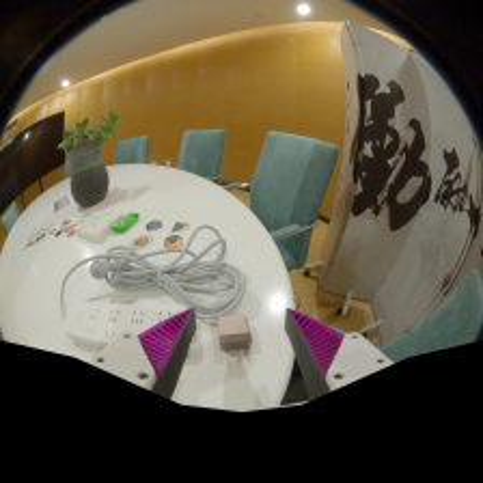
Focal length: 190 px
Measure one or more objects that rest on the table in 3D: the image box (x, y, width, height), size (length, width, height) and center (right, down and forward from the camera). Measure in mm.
- beige power adapter: [218, 315, 34, 36]; [41, 38, 32]; [-10, 122, 229] mm
- coiled grey cable: [60, 224, 186, 93]; [394, 184, 66]; [-200, 85, 240] mm

